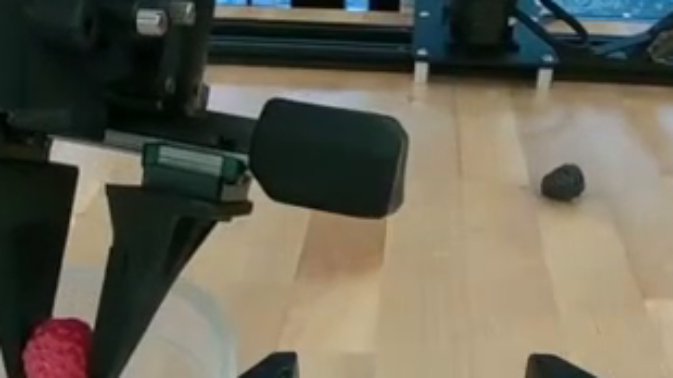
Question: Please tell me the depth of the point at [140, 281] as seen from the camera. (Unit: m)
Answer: Maybe 0.214 meters.

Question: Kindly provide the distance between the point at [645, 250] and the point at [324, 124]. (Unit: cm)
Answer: About 29.0 centimeters, straight-line.

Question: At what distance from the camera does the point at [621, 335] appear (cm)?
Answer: I'd estimate 34.9 centimeters.

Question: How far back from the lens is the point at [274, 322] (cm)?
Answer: The camera is 35.5 centimeters from the point at [274, 322].

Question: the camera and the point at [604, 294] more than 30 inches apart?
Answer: Nope

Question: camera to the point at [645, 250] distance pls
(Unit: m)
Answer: The point at [645, 250] sits about 0.415 meters away.

